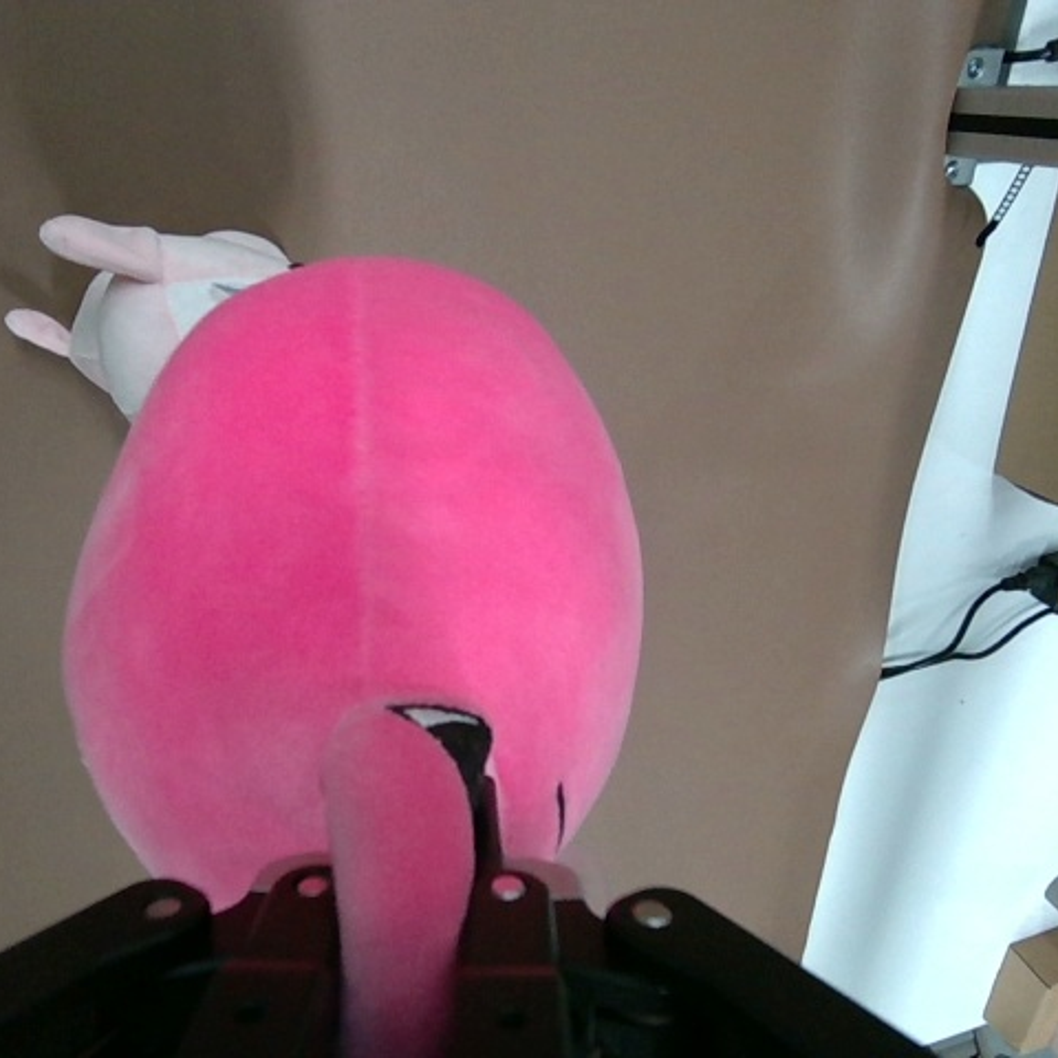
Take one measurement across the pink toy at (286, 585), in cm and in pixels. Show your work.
Physical size ≈ 12.5 cm
Endpoints: (113, 475), (600, 784)
Size in pixels = √((600 - 113)² + (784 - 475)²) = 577 px
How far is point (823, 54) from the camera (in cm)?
50.7
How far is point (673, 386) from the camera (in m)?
0.585
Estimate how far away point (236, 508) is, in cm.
17.1
